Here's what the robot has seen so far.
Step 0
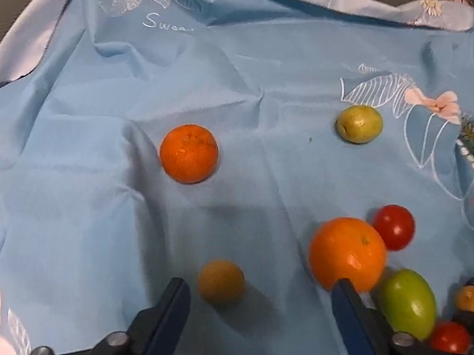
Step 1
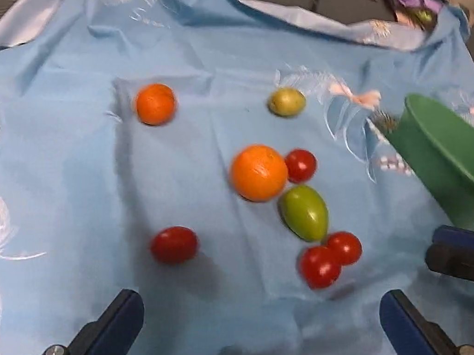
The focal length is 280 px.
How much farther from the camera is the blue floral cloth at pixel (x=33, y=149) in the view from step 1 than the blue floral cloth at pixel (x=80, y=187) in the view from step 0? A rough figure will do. 28mm
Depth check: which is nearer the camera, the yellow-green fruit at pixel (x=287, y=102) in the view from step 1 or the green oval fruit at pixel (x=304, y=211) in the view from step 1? The green oval fruit
